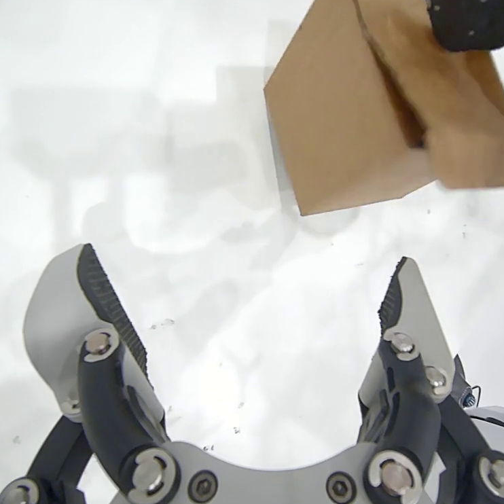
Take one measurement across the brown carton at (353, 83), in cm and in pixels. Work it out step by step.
Real size ≈ 11.0 cm
Opposite edges: (266, 95), (493, 64)
Size in the image = sqrt((493 - 266)^2 + (95 - 64)^2) = 229 px
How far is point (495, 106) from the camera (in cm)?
13.4
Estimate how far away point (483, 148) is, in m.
0.12
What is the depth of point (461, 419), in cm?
8.0
